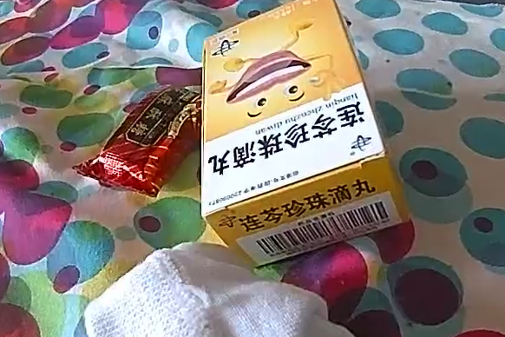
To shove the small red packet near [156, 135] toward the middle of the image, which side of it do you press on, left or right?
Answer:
Left.
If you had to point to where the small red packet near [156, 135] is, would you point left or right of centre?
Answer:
Left.
